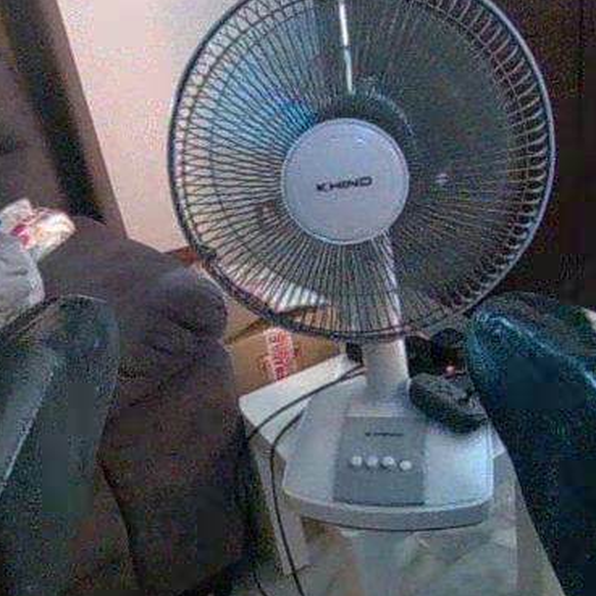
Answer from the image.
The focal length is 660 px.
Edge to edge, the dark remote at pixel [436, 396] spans 4.8 centimeters.
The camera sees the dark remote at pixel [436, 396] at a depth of 76.9 centimeters.
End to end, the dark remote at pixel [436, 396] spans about 9.2 centimeters.
